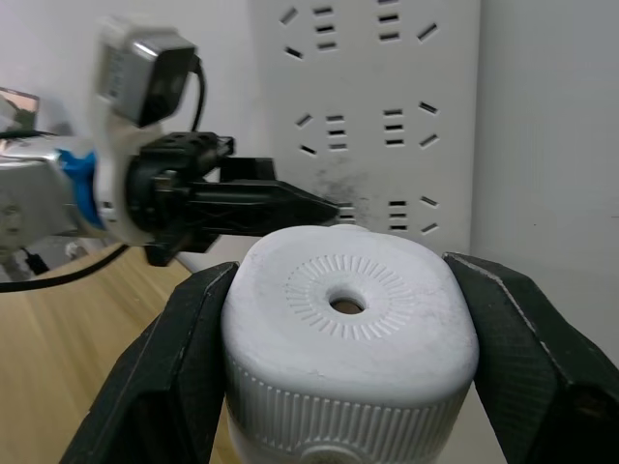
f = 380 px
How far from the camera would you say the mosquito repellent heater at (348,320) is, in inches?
3.1 in
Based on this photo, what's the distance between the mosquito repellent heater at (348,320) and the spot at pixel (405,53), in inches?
4.3 in
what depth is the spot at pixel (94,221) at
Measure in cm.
19.7 cm
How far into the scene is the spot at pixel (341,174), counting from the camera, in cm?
17.3 cm
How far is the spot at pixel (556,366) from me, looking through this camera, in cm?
5.8 cm
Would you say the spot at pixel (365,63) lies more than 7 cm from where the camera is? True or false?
true
